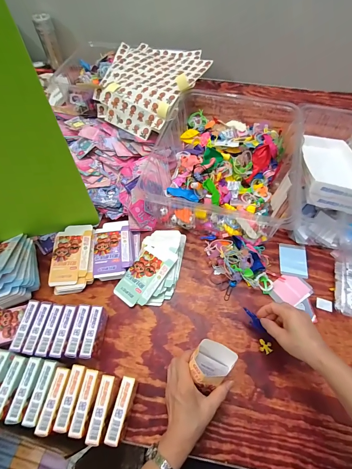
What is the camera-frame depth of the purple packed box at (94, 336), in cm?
49.9
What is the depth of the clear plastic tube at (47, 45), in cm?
105.2
